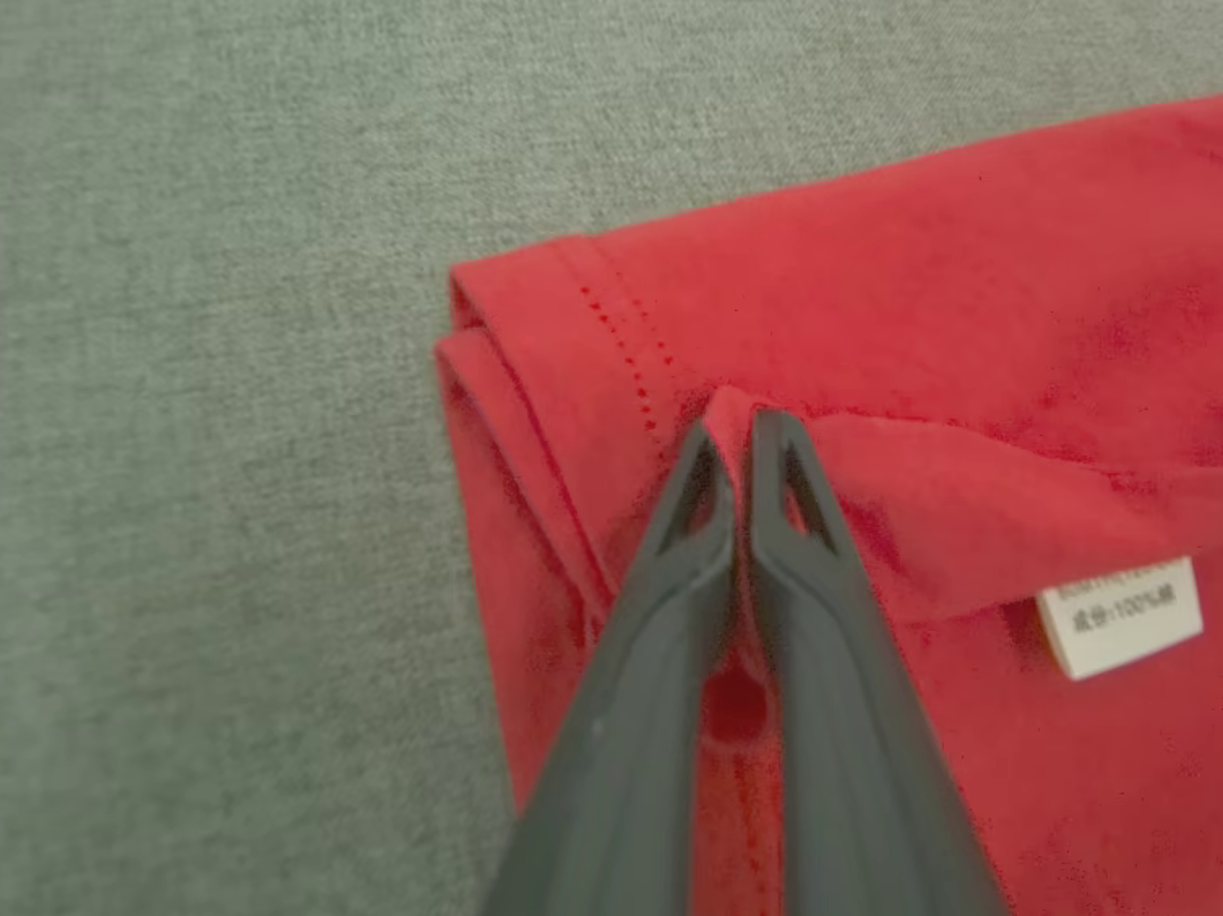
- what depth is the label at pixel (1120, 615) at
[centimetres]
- 10.6 cm
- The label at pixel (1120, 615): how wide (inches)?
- 0.5 in
